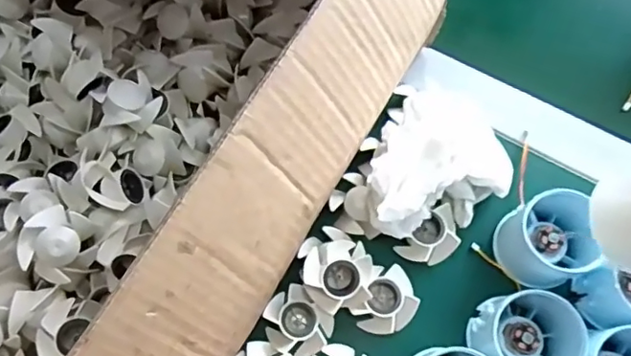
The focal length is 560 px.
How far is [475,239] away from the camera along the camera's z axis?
39.4cm

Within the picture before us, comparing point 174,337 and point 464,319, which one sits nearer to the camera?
point 174,337

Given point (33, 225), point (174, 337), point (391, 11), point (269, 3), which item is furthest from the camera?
point (269, 3)

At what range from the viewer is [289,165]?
317 millimetres

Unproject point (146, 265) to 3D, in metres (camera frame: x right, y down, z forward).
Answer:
(-0.081, 0.042, 0.264)

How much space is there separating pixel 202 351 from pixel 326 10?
19.8cm

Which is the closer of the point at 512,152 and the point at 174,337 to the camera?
the point at 174,337

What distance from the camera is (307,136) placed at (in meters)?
0.323

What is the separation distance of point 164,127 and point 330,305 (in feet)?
0.523

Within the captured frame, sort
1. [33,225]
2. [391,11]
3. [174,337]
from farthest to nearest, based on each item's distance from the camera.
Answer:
[391,11] → [33,225] → [174,337]

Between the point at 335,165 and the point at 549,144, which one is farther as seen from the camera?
the point at 549,144

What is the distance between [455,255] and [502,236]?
0.112 feet

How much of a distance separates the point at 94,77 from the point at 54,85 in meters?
0.034

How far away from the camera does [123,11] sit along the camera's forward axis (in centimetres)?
38.4

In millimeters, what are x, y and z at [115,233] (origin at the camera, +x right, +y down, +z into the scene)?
(-124, 35, 339)

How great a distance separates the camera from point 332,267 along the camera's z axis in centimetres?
35.4

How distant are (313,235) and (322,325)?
60 mm

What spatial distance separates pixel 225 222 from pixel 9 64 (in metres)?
0.219

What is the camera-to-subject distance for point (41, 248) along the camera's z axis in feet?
1.038

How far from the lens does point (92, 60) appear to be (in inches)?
14.12

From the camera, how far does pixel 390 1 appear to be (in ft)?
1.146

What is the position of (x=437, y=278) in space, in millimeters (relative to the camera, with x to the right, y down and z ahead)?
(82, 68, 386)

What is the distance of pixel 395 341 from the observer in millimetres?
371
